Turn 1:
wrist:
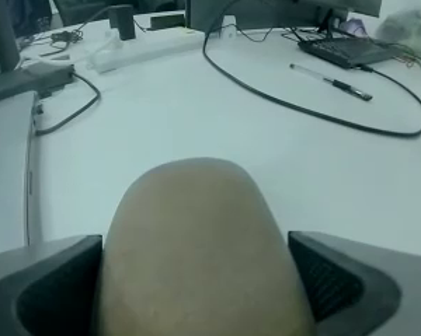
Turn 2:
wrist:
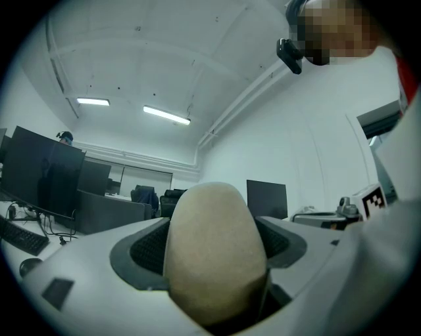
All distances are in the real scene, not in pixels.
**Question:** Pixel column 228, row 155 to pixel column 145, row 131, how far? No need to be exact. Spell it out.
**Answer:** one hundred sixteen inches

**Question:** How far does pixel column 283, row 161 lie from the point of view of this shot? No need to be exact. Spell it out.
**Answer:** forty-eight inches

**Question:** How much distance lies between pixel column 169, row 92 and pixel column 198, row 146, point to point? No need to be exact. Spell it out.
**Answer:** seventy-three inches

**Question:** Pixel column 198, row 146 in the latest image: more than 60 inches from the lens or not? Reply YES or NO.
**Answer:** YES

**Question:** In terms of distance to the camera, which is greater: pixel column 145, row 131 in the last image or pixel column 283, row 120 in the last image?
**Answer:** pixel column 145, row 131 in the last image

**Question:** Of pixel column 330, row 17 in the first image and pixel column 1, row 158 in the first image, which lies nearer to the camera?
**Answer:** pixel column 1, row 158 in the first image

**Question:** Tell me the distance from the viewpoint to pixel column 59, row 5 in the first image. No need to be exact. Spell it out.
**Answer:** forty-five inches

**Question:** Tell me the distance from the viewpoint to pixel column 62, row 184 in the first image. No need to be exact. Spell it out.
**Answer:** six inches

